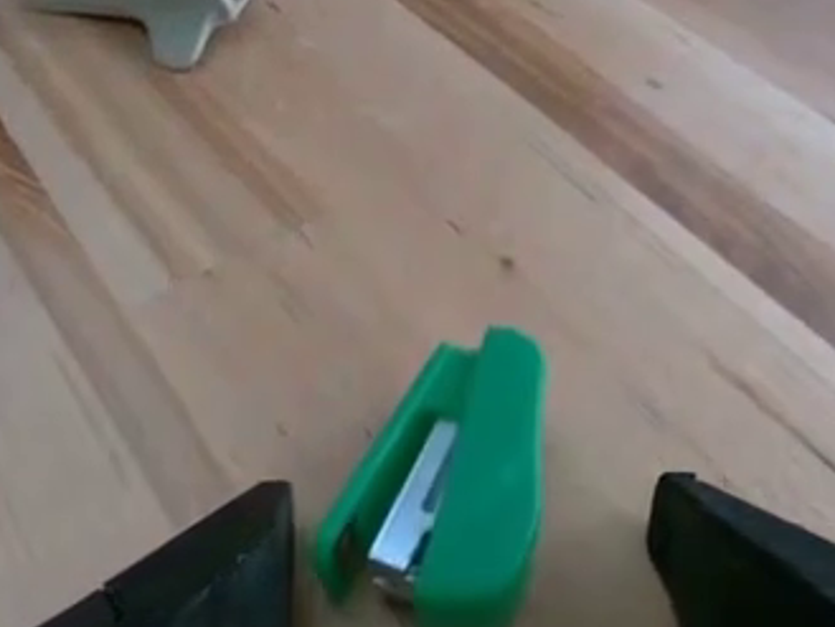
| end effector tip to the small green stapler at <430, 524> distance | 2 centimetres |
